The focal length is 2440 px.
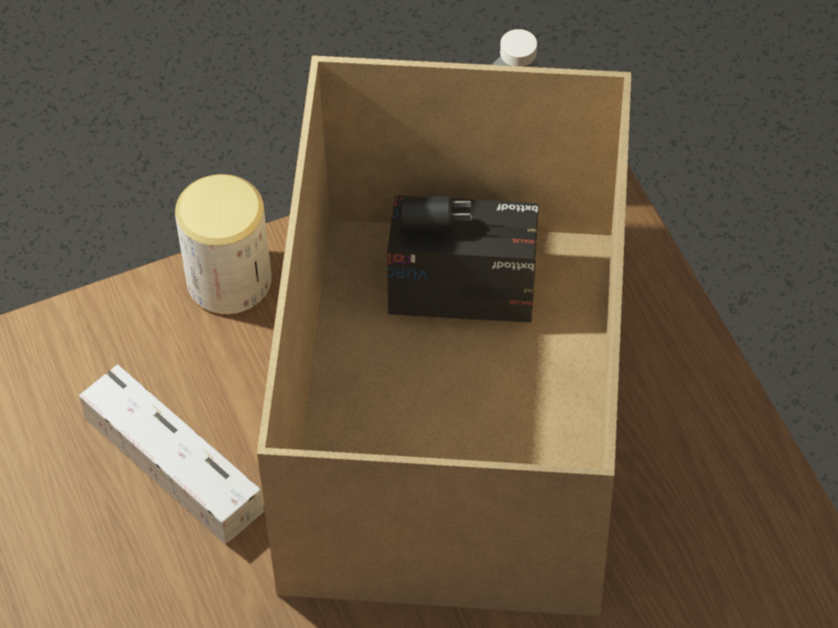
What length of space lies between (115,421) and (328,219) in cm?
28.0

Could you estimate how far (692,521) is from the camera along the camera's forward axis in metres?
1.990

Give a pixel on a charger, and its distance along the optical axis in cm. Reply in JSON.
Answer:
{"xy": [430, 214], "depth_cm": 202.9}

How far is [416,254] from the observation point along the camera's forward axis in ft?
6.688

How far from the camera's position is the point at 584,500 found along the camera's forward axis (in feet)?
5.883

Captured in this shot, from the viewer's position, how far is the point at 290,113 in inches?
123.43

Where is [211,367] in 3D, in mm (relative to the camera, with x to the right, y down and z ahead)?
(-177, 46, 2083)

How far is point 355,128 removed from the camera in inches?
80.93

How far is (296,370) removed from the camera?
6.437 feet

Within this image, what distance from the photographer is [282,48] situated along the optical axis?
125.87 inches

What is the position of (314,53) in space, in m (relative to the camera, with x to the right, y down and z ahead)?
(-0.137, -0.341, 3.191)

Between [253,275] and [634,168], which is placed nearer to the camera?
[253,275]

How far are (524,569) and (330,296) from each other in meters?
0.352

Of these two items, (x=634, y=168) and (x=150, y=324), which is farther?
(x=634, y=168)

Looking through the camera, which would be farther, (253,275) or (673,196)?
(673,196)

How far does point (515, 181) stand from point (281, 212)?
3.221ft

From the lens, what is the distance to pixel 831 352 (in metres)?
2.913

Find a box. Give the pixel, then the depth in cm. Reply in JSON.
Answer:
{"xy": [466, 264], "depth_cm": 204.2}

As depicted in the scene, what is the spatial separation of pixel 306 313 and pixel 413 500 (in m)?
0.258
